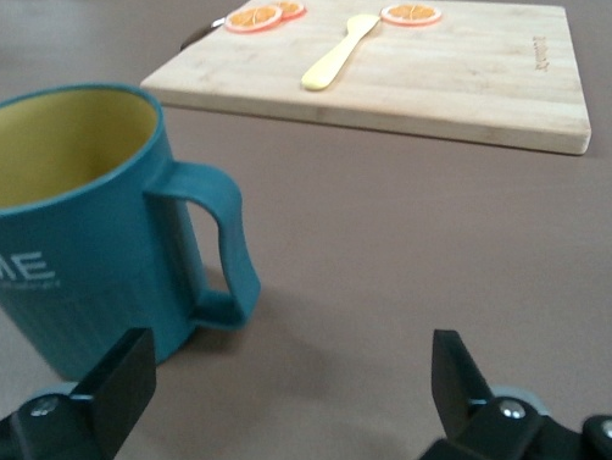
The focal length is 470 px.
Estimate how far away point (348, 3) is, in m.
0.505
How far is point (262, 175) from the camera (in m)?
0.300
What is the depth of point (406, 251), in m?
0.242
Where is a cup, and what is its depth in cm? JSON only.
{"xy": [82, 243], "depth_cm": 14.6}
